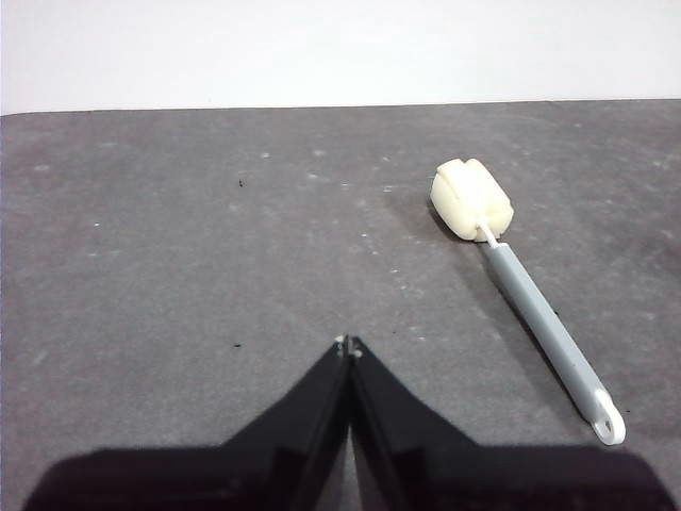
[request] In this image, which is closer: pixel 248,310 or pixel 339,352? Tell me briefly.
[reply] Looking at pixel 248,310 and pixel 339,352, the camera sits closer to pixel 339,352.
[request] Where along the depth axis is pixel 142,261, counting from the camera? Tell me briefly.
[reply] Relative to the camera, pixel 142,261 sits at a depth of 0.376 m.
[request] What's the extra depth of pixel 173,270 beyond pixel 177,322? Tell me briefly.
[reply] The camera's distance to pixel 173,270 is greater than its distance to pixel 177,322 by 0.049 m.
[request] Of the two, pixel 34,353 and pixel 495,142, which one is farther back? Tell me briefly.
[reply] Of the two, pixel 34,353 and pixel 495,142, the farther is pixel 495,142.
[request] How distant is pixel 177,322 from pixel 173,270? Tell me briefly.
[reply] Between pixel 173,270 and pixel 177,322, the distance is 0.062 m.
